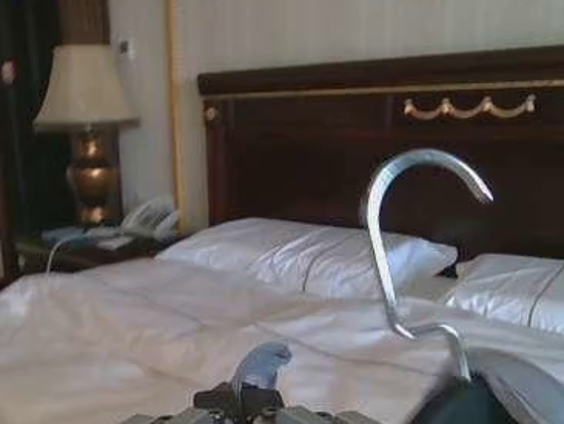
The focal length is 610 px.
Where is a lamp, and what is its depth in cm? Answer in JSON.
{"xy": [85, 102], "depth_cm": 238.4}
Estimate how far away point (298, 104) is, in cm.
204.0
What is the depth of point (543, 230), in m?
1.619
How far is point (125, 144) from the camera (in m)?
2.756
